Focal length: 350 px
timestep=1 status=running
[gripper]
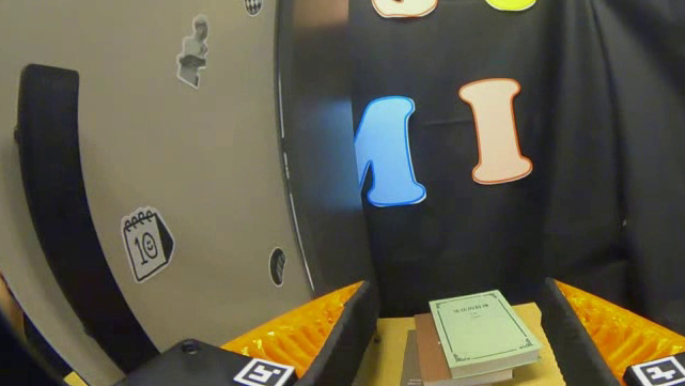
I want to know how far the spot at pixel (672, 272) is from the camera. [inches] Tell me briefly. Around 19.9 inches.
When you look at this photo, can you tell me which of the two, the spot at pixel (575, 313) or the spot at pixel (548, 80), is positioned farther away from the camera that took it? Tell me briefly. The spot at pixel (548, 80).
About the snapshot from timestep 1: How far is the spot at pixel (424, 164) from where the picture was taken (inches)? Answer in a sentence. I'd say 30.6 inches.
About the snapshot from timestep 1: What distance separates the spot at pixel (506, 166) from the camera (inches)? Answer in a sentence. The spot at pixel (506, 166) sits about 29.3 inches away.
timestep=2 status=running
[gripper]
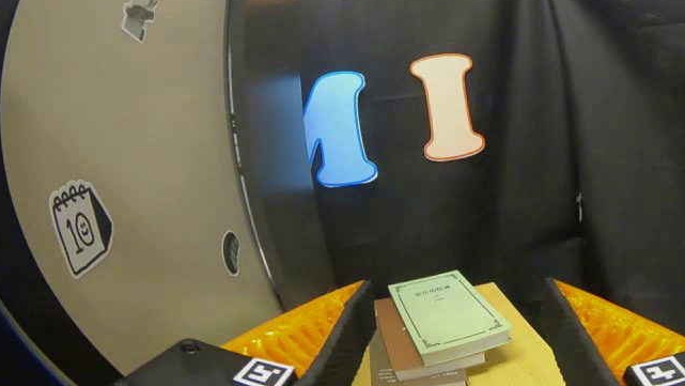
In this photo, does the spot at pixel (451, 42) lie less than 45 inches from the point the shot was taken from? Yes
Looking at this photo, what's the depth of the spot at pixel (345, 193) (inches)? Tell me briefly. Looks like 30.9 inches.
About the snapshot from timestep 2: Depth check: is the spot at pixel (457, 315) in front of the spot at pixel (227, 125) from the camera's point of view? No
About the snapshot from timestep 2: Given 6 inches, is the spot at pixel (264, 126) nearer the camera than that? No
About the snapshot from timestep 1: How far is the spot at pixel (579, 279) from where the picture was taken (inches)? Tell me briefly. Roughly 29.1 inches from the viewpoint.
